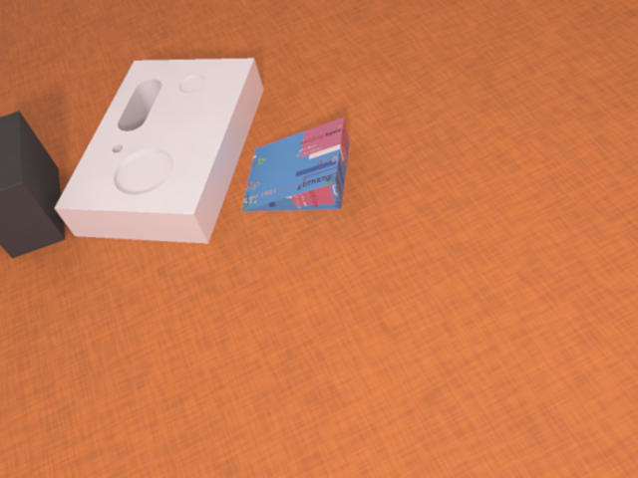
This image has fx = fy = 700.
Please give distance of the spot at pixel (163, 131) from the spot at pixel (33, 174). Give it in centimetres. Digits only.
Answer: 11.7
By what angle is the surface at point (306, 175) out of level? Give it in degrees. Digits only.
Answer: 20
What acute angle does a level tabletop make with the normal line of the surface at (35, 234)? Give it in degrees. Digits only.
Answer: 0
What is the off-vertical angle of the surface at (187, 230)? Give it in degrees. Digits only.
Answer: 0
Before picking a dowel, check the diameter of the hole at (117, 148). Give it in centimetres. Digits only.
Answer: 1.0
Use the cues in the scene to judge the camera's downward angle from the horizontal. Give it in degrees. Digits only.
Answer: 51
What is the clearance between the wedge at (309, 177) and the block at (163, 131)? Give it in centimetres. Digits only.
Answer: 1.3
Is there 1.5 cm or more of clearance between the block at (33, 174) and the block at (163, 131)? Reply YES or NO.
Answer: NO.
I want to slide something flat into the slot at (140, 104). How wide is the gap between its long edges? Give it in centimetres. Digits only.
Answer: 2.8
